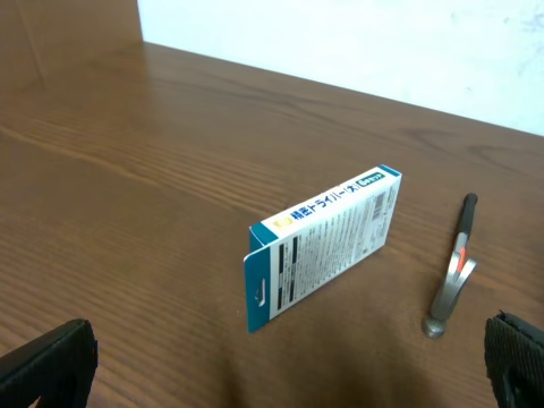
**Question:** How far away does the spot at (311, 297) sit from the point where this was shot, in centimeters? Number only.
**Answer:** 28.7

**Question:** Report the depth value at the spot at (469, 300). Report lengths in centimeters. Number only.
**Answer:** 28.8

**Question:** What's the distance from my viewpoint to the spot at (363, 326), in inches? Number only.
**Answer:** 10.5

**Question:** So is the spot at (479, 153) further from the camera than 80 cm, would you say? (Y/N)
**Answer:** N

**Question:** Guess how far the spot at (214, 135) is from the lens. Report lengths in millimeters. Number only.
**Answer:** 468

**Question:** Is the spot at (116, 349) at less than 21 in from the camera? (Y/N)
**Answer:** Y

